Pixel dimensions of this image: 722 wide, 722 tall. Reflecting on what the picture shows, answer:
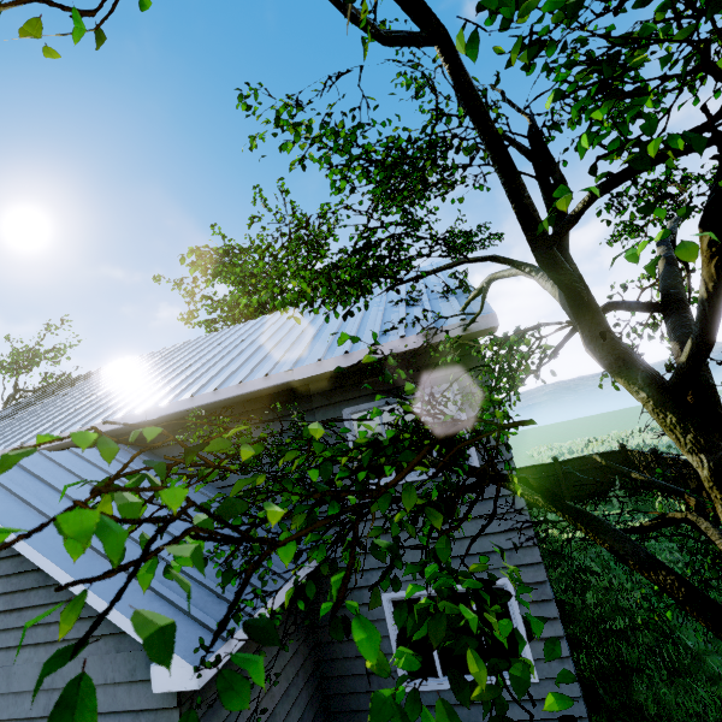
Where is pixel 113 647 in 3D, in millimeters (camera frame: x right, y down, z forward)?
(-2519, 2921, 3869)

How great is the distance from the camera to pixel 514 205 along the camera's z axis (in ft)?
8.43

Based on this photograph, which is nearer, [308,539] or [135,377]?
[308,539]

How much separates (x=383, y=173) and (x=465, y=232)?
32.9m

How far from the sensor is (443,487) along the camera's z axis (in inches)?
66.7

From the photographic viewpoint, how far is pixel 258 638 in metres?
0.55

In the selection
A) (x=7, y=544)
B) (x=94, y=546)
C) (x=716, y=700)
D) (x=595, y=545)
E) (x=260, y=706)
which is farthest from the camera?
(x=595, y=545)

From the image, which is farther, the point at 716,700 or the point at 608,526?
the point at 716,700

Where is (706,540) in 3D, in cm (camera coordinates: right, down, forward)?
(265, 138, 298)

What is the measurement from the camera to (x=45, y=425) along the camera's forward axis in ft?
28.0

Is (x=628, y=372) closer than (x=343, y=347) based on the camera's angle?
Yes

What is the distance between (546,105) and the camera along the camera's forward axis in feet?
3.41

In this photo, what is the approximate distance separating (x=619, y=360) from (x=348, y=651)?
20.4 ft

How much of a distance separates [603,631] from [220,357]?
9627 millimetres

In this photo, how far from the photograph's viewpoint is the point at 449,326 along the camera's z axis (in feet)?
19.2

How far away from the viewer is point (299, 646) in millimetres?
5817

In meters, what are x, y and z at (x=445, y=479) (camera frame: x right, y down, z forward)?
(0.38, 0.54, 1.74)

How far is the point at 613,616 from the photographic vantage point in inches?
307

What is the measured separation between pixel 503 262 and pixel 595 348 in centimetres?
159

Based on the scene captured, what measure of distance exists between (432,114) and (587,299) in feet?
6.35

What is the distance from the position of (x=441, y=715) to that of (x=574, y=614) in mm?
10045

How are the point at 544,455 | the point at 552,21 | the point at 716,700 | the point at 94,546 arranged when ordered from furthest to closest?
1. the point at 544,455
2. the point at 716,700
3. the point at 94,546
4. the point at 552,21

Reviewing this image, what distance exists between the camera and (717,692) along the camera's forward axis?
565 cm
